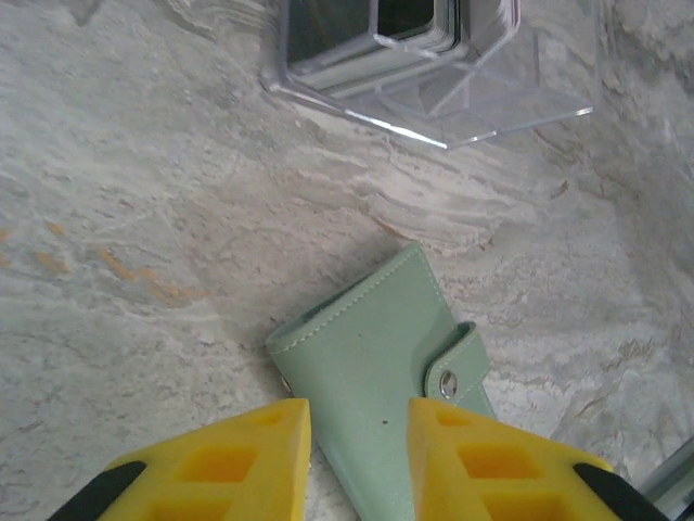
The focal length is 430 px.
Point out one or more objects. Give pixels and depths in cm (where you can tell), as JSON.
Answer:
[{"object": "clear acrylic card stand", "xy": [476, 98]}, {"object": "sage-green card holder", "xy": [374, 358], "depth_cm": 14.8}]

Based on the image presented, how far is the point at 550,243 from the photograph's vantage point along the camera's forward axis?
248mm

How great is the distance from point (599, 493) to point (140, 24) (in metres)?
0.167

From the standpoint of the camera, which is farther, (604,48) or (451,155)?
(604,48)

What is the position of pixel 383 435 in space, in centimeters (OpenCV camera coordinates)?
(1.1, 6.0, 14.6)

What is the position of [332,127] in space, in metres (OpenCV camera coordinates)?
(-0.008, -0.054, 0.172)

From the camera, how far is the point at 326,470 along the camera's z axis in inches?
6.08

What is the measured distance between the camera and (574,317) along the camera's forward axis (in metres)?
0.254

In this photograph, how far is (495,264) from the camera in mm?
219

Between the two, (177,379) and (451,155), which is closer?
(177,379)

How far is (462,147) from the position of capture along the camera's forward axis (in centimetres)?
21.4

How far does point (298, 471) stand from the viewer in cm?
7.9

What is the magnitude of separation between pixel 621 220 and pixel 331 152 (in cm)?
23.9

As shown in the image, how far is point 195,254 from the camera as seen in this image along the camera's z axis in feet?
0.450

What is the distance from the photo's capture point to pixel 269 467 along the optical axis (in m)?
0.062

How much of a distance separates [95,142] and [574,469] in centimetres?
14.1

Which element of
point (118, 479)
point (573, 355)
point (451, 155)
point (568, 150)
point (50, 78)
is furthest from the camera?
point (568, 150)

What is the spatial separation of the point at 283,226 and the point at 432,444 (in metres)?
0.104
